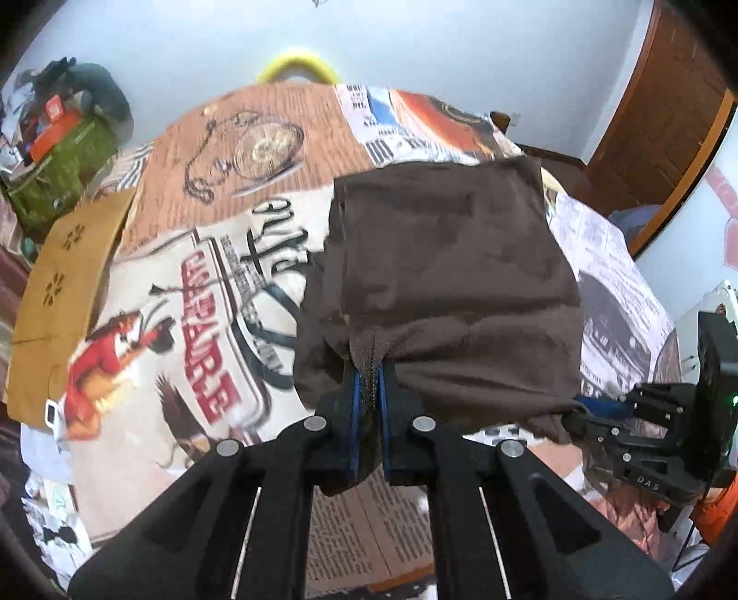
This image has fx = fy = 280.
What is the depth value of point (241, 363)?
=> It's about 21.3 cm away.
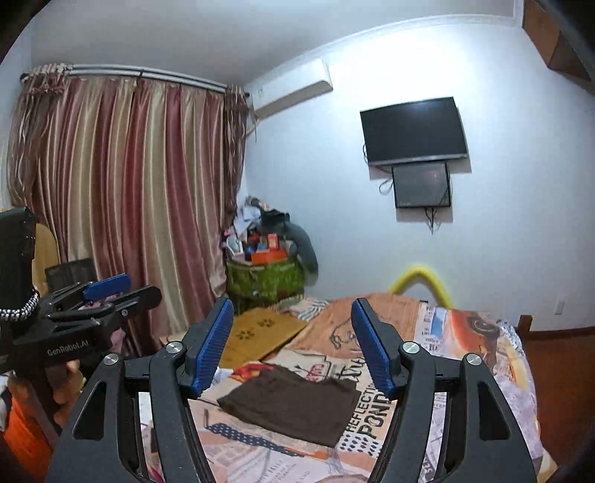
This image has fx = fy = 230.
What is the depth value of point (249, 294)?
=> It's about 185.0 cm away.
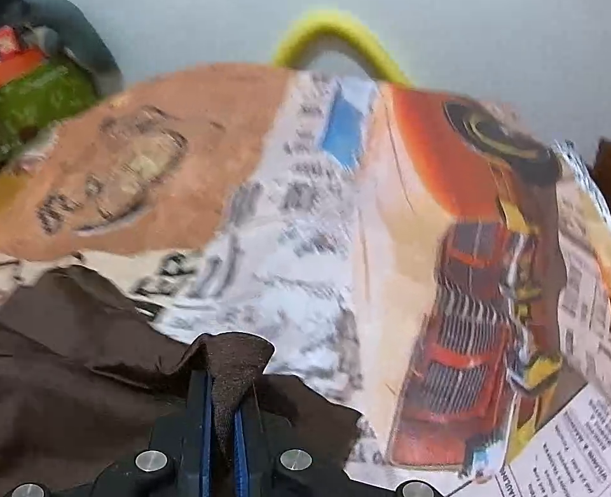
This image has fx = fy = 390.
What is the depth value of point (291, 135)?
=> It's about 45.0 cm away.
